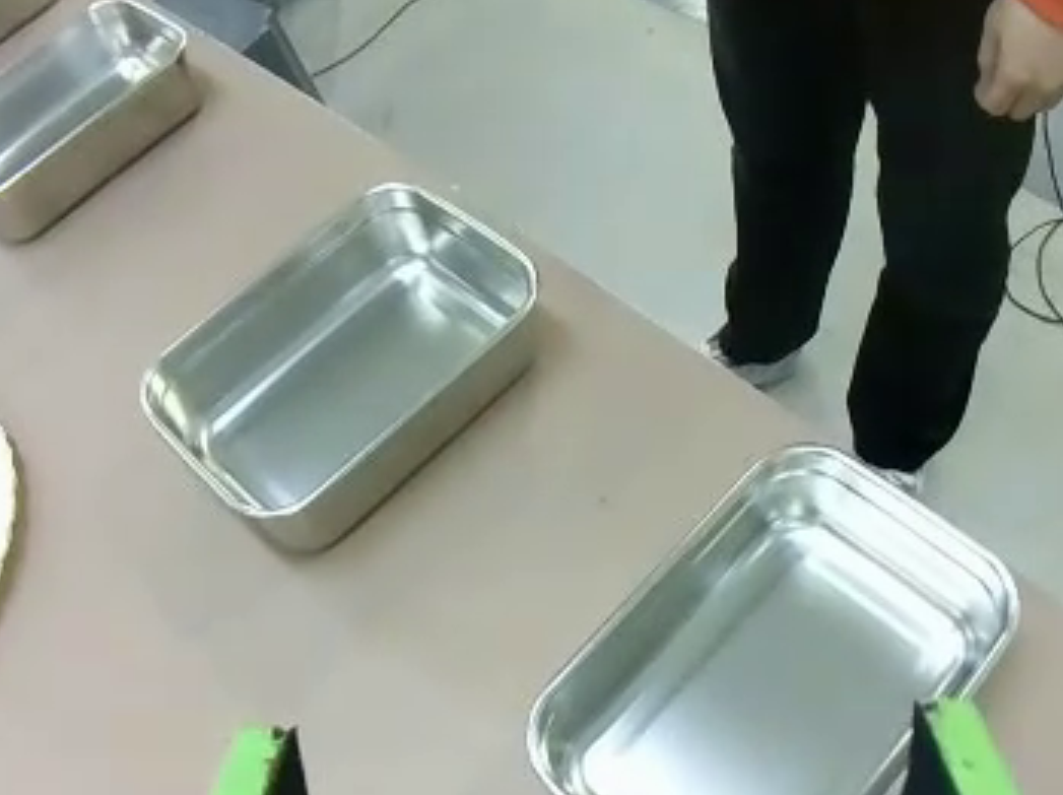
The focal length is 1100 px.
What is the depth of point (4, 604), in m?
0.522
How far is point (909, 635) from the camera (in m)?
0.460
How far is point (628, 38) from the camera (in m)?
2.077
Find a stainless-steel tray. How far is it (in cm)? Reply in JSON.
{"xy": [309, 400], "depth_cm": 56.6}
